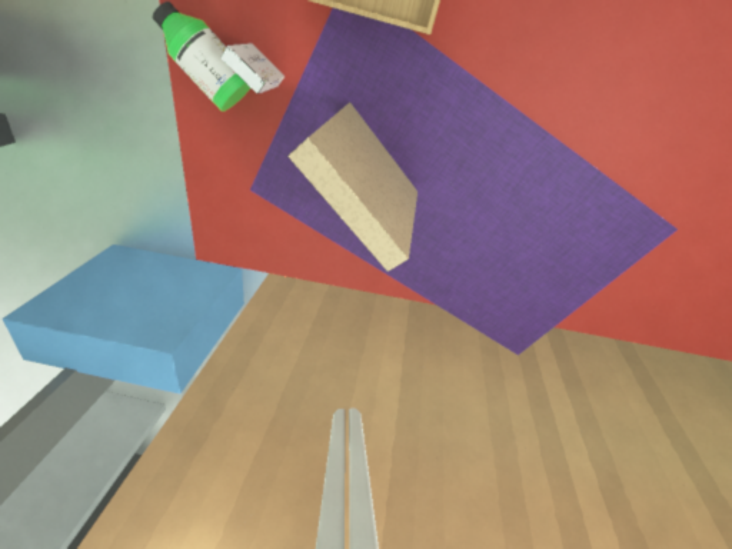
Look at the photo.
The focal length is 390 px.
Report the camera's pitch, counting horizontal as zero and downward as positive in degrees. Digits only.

56

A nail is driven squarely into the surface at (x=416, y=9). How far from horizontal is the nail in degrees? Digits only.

90

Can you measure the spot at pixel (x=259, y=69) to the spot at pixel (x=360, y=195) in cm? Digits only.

23

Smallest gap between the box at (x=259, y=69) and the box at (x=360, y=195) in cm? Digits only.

8

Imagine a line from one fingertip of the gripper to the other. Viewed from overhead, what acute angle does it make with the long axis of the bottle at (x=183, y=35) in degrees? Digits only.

47

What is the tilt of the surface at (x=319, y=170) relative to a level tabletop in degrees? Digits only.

0

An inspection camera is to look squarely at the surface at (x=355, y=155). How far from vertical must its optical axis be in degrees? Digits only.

90

